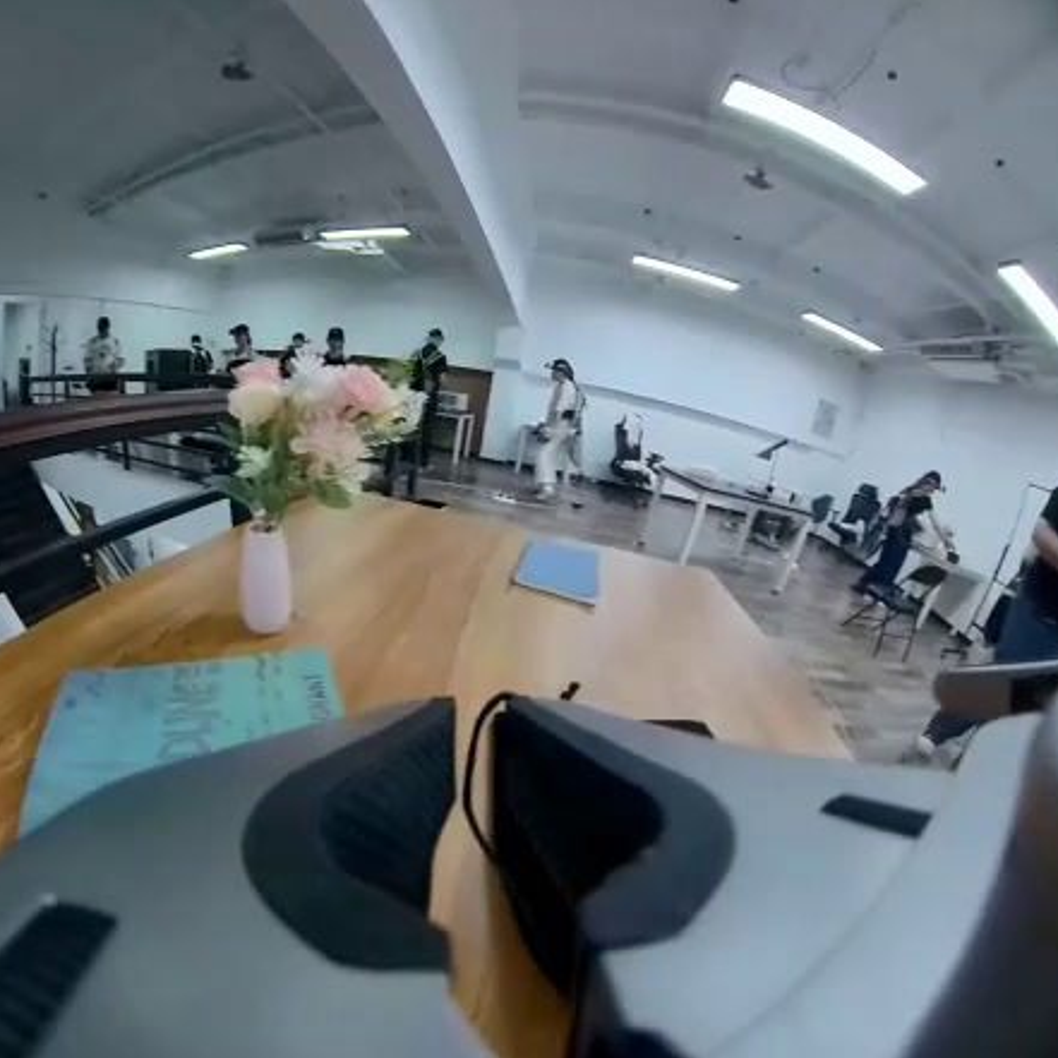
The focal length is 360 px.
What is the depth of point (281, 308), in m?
4.581
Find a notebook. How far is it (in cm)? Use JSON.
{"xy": [552, 567], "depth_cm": 65.8}
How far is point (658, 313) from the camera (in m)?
4.079
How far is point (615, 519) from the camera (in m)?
3.656
